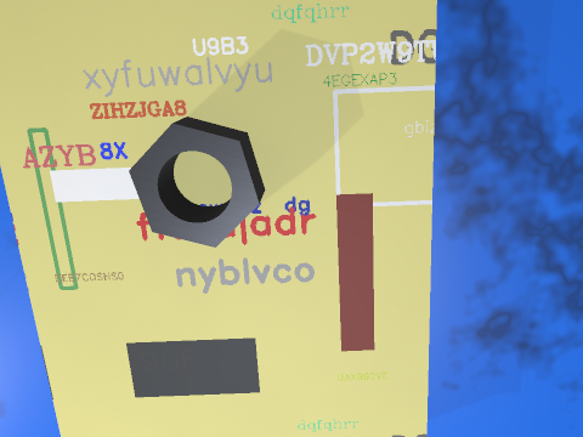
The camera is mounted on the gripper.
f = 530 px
1. How far does the surface at 400,97 lie from the point of view of this shot, in centimetres? Tell me briefly.
I'd estimate 18.6 centimeters.
2. nearer the camera? the surface at 4,304 or the book at 287,276
Tell me briefly.
The book at 287,276 is closest.
3. Which is closer to the camera if you compare the surface at 488,186 and the nut at 173,203? Tell me briefly.
The nut at 173,203, I think.
